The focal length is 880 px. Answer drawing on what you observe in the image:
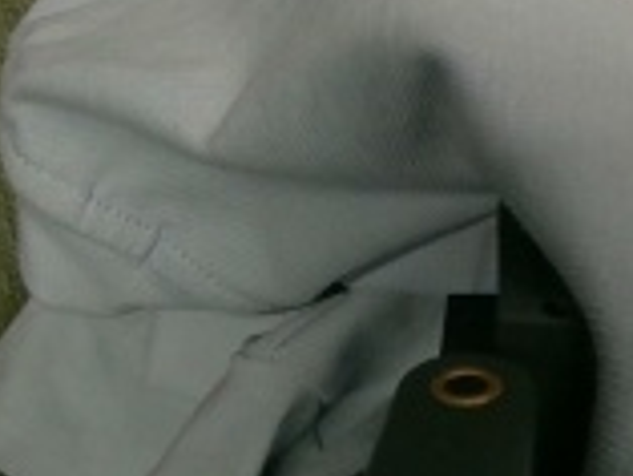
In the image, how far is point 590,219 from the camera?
3.33 inches

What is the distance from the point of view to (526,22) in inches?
3.60

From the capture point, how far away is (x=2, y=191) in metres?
0.36

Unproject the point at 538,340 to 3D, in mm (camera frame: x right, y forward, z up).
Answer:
(21, 82, -10)

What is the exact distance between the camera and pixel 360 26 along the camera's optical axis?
0.359ft

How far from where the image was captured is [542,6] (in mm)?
93

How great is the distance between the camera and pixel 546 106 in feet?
0.29

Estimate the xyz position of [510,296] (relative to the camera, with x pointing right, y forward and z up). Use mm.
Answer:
(19, 86, -6)

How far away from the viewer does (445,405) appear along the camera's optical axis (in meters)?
0.07

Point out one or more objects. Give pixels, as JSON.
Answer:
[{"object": "cloth", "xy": [352, 119]}]

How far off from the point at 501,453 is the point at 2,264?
0.33m

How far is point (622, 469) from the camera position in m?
0.08
